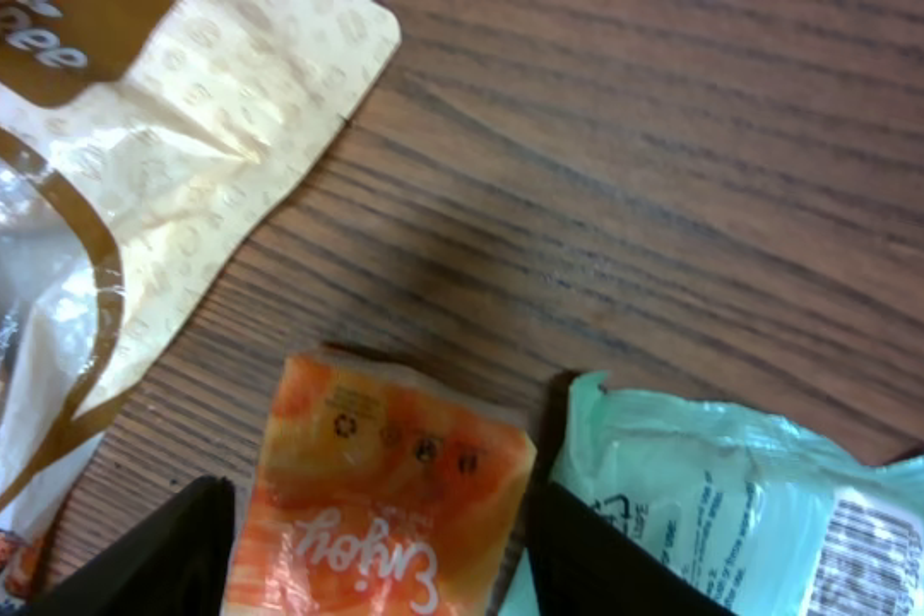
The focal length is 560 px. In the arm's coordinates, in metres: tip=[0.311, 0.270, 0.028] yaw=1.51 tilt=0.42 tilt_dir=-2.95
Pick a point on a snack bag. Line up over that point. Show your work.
Snack bag: at (394, 473)
Where the gripper would land: (389, 486)
Error right in the image ~ 0.001 m
Error up in the image ~ 0.002 m
Image right, in the arm's axes = (cos(yaw), sin(yaw)) = (cos(1.51), sin(1.51)) = (0.061, 0.998)
Image up, in the arm's axes = (-sin(yaw), cos(yaw)) = (-0.998, 0.061)
Move = error right * image right + error up * image up = 0.001 * (0.061, 0.998) + 0.002 * (-0.998, 0.061) = (-0.002, 0.001) m
Target = tip + move = (0.311, 0.270) + (-0.002, 0.001) = (0.309, 0.271) m
Length of the move = sqrt((-0.002)**2 + 0.001**2) = 0.002 m
Already lined up (within 0.02 m)? 0.002 < 0.02, so yes
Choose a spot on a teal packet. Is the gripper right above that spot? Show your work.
Teal packet: at (793, 529)
Where the gripper would land: (389, 486)
Error right in the image ~ 0.075 m
Error up in the image ~ -0.006 m
Image right, in the arm's axes = (cos(yaw), sin(yaw)) = (cos(1.51), sin(1.51)) = (0.061, 0.998)
Image up, in the arm's axes = (-sin(yaw), cos(yaw)) = (-0.998, 0.061)
Move = error right * image right + error up * image up = 0.075 * (0.061, 0.998) + (-0.006) * (-0.998, 0.061) = (0.011, 0.074) m
Target = tip + move = (0.311, 0.270) + (0.011, 0.074) = (0.322, 0.344) m
Length of the move = sqrt(0.011**2 + 0.074**2) = 0.075 m
Lined up (within 0.02 m)? 0.075 >= 0.02, so no
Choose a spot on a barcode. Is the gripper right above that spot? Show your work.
Barcode: at (873, 558)
Where the gripper would land: (389, 486)
Error right in the image ~ 0.088 m
Error up in the image ~ -0.012 m
Image right, in the arm's axes = (cos(yaw), sin(yaw)) = (cos(1.51), sin(1.51)) = (0.061, 0.998)
Image up, in the arm's axes = (-sin(yaw), cos(yaw)) = (-0.998, 0.061)
Move = error right * image right + error up * image up = 0.088 * (0.061, 0.998) + (-0.012) * (-0.998, 0.061) = (0.017, 0.087) m
Target = tip + move = (0.311, 0.270) + (0.017, 0.087) = (0.328, 0.357) m
Length of the move = sqrt(0.017**2 + 0.087**2) = 0.089 m
Lined up (within 0.02 m)? 0.089 >= 0.02, so no
